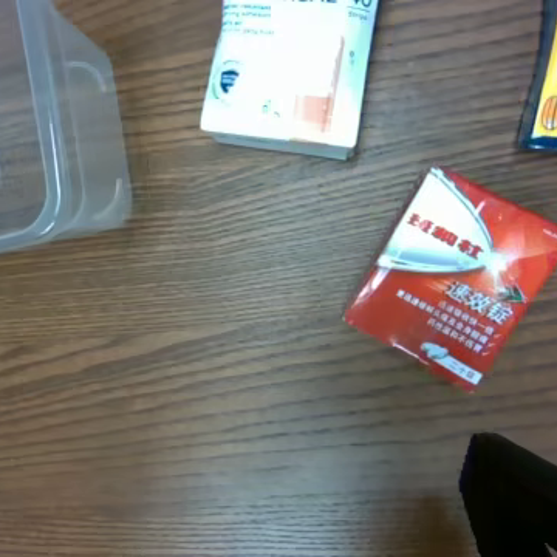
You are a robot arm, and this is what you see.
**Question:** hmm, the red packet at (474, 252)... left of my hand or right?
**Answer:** right

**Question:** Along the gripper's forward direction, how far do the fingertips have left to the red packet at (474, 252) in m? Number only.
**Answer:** 0.147

